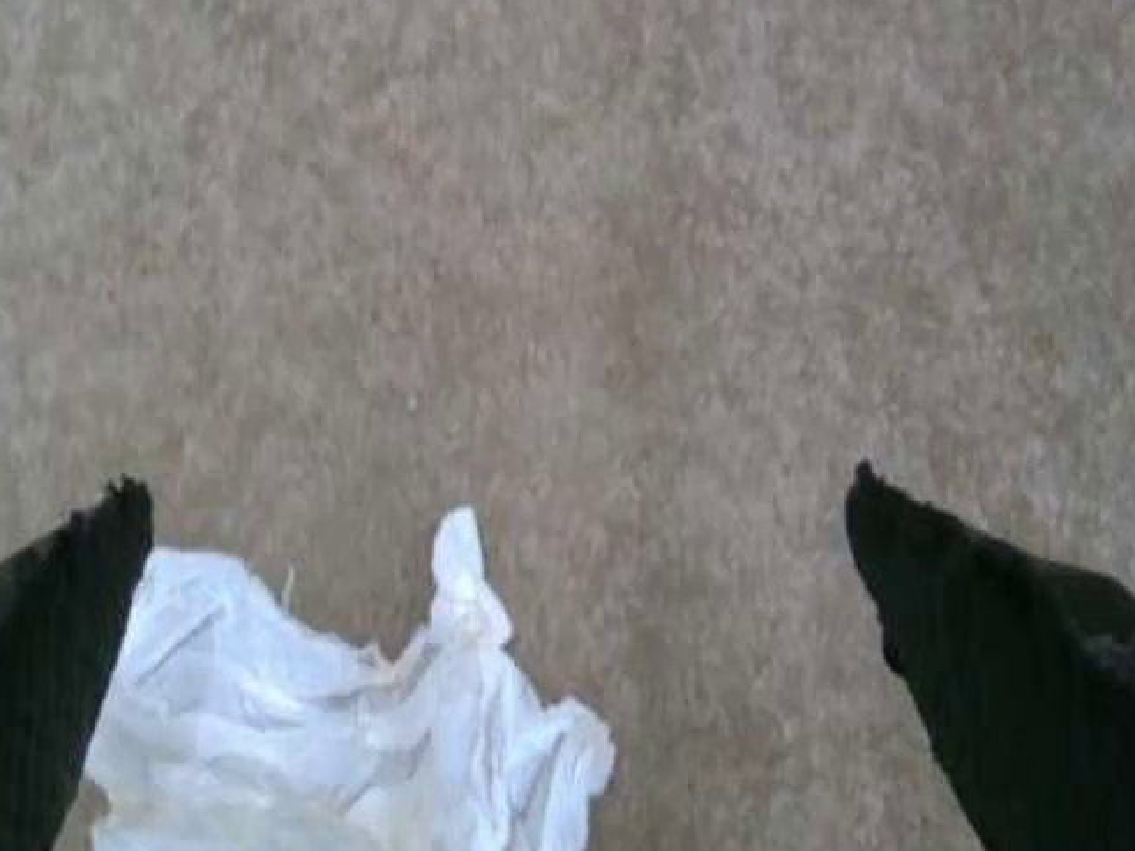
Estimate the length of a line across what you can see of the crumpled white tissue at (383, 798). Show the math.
True size ≈ 10.5 cm
Opposite edges: (92, 832), (611, 773)
Apparent size = √((611 - 92)² + (832 - 773)²) = 522 px
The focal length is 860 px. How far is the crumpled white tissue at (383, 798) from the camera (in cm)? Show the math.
Depth = focal length · true size / apparent size = 860 · 10.5 / 522 = 17.3 cm
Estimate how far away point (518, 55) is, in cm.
25.3
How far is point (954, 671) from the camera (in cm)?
10.0
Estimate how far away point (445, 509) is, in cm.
20.6
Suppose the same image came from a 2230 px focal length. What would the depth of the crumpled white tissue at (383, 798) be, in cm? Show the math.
Depth = focal length · true size / apparent size = 2230 · 10.5 / 522 = 44.9 cm
